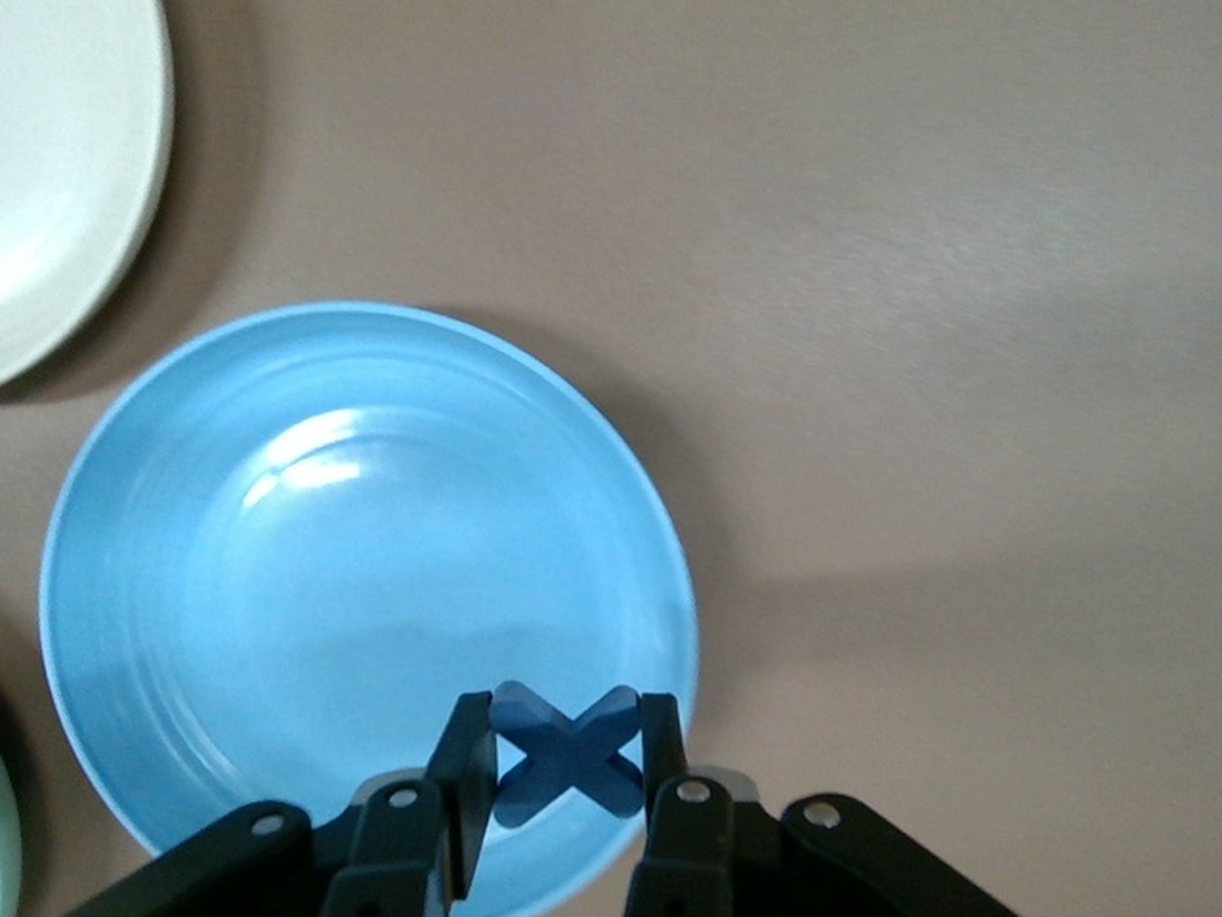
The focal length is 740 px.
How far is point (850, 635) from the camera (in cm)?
23.5
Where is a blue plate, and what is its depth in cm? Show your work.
Pixel: (350, 514)
Edges: (43, 636), (641, 469)
Size in the image = sqrt((641 - 43)^2 + (636 - 469)^2) = 621 px
Real size ≈ 18.9 cm
Distance from the camera = focal length * real size / size in the image = 740 * 18.9 / 621 = 22.5 cm
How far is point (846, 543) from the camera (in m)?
0.23
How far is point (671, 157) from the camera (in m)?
0.22
